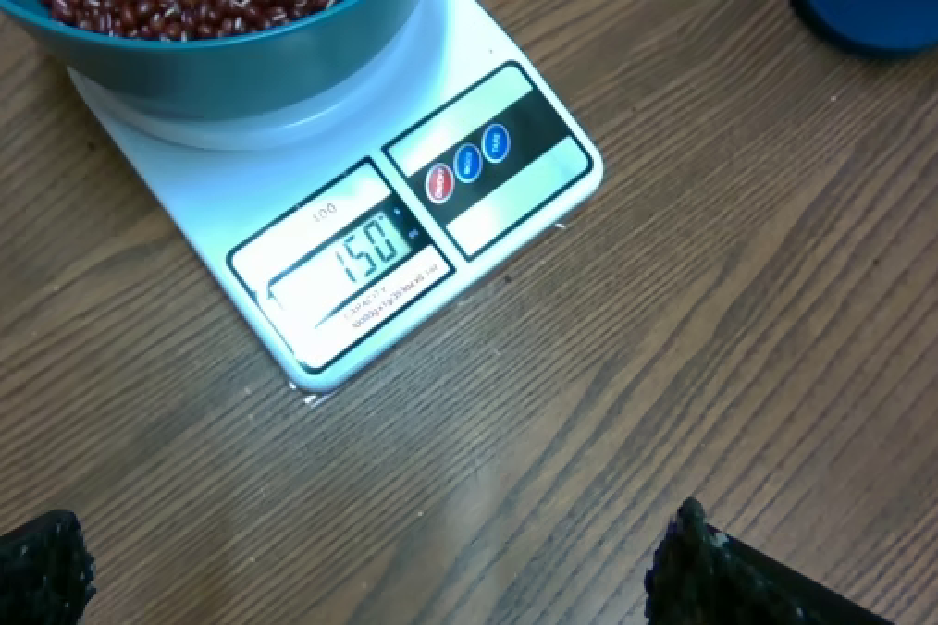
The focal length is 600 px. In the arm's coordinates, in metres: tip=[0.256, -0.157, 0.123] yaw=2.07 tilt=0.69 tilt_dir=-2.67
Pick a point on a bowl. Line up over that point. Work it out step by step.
Bowl: at (252, 74)
Spot straight below the gripper: (370, 507)
Offset right in the image ≈ -0.036 m
Offset up in the image ≈ 0.121 m
Image right, in the arm's axes = (cos(yaw), sin(yaw)) = (cos(2.07), sin(2.07)) = (-0.479, 0.878)
Image up, in the arm's axes = (-sin(yaw), cos(yaw)) = (-0.878, -0.479)
Move = offset right * image right + offset up * image up = -0.036 * (-0.479, 0.878) + 0.121 * (-0.878, -0.479) = (-0.089, -0.090) m
New position = tip + move = (0.256, -0.157) + (-0.089, -0.090) = (0.167, -0.247) m
Distance to move = sqrt((-0.089)^2 + (-0.090)^2) = 0.127 m
Lined up to begin with (within 0.02 m)? 0.127 >= 0.02, so no
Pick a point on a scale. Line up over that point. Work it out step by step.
Scale: at (511, 167)
Spot straight below the gripper: (370, 507)
Offset right in the image ≈ 0.054 m
Offset up in the image ≈ 0.130 m
Image right, in the arm's axes = (cos(yaw), sin(yaw)) = (cos(2.07), sin(2.07)) = (-0.479, 0.878)
Image up, in the arm's axes = (-sin(yaw), cos(yaw)) = (-0.878, -0.479)
Move = offset right * image right + offset up * image up = 0.054 * (-0.479, 0.878) + 0.130 * (-0.878, -0.479) = (-0.140, -0.015) m
New position = tip + move = (0.256, -0.157) + (-0.140, -0.015) = (0.116, -0.172) m
Distance to move = sqrt((-0.140)^2 + (-0.015)^2) = 0.141 m
Lined up to begin with (within 0.02 m)? 0.141 >= 0.02, so no
